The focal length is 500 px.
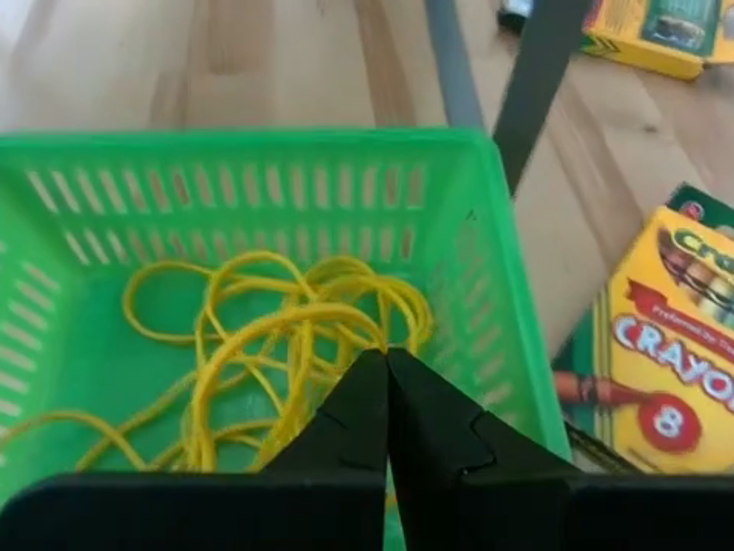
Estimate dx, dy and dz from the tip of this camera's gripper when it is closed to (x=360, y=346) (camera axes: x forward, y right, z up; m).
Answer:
(0.050, -0.007, -0.003)

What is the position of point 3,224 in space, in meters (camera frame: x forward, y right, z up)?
(0.136, -0.105, 0.015)

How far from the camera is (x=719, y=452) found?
5.65 inches

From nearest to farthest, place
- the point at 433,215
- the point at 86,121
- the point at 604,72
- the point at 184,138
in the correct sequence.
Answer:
the point at 184,138, the point at 433,215, the point at 86,121, the point at 604,72

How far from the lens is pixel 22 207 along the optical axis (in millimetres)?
139

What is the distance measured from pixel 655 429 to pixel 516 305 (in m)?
0.070

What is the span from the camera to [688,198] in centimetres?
19.5

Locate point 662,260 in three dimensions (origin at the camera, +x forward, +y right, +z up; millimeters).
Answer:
(176, 102, 5)

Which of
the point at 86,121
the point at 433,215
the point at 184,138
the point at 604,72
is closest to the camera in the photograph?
the point at 184,138

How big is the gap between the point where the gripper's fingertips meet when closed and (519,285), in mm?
36

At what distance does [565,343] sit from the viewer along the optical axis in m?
0.162

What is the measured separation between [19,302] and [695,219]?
23.2 centimetres

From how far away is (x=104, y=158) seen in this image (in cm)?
13.2

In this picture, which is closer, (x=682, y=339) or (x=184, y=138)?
(x=184, y=138)

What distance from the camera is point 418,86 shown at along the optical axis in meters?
0.235

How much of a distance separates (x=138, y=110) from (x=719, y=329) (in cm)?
24.3

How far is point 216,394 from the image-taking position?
0.152 m

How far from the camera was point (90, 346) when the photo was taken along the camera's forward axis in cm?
15.8

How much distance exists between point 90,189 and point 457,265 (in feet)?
0.358

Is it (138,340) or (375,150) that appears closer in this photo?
(375,150)

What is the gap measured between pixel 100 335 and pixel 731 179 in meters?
0.253

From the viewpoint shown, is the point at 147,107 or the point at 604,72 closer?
the point at 147,107

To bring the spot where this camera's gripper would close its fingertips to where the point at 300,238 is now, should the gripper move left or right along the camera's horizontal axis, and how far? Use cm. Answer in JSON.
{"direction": "left", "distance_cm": 2.6}

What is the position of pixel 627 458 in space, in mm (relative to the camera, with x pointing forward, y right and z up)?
(141, 73, -51)

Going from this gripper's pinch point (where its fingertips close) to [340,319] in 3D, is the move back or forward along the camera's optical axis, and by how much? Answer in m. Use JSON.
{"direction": "forward", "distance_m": 0.048}

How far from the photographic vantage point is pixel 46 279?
152mm

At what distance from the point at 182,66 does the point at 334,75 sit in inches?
2.92
